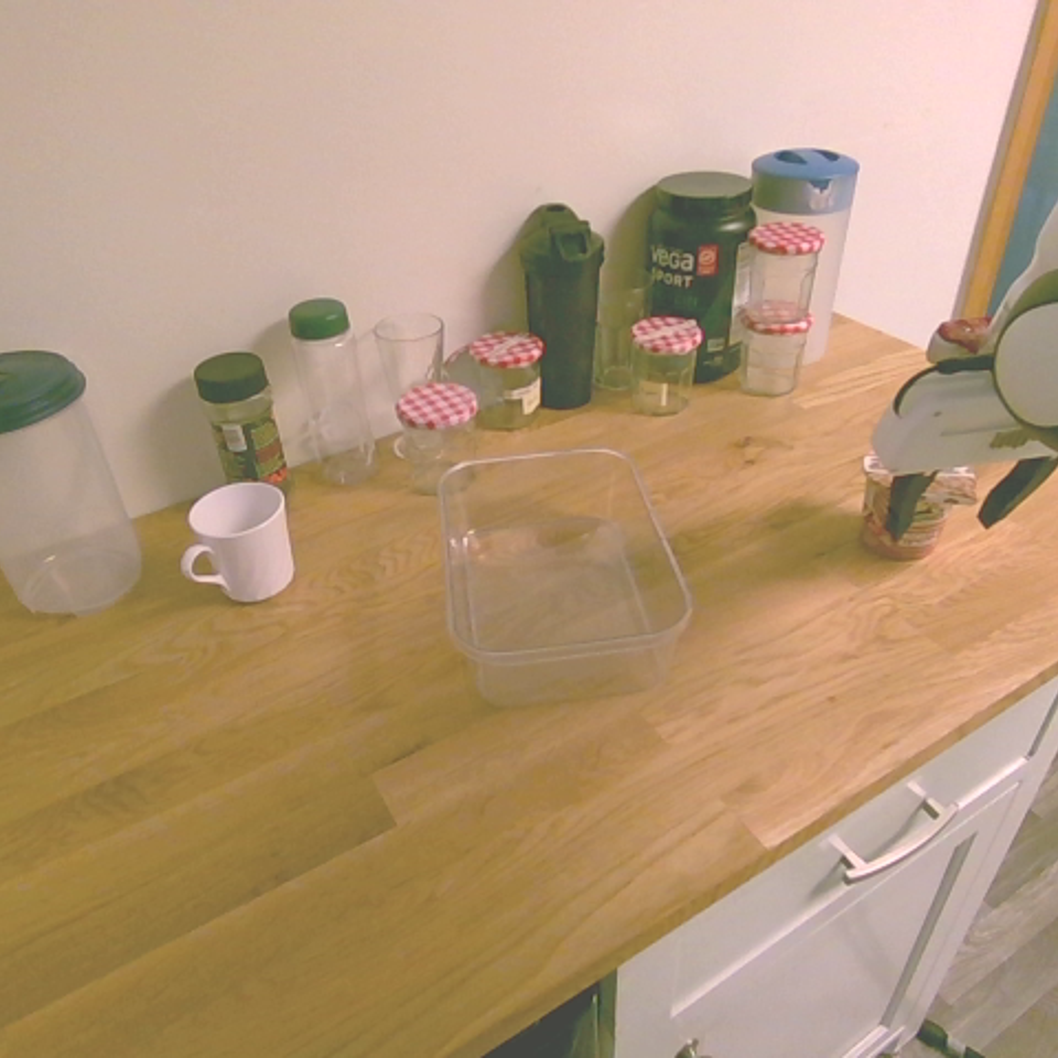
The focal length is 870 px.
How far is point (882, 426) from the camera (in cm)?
64.6
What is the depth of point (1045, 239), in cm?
54.4
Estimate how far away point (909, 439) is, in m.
0.63
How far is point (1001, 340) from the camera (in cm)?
59.1
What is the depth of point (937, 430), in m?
0.62
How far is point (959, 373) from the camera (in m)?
0.61
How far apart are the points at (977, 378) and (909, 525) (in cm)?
15.2
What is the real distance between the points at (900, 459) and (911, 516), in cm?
9.2
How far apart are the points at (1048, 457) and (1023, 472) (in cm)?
2.4
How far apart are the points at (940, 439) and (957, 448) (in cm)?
2.2
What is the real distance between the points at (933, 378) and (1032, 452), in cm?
12.8
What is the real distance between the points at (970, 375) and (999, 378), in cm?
1.8
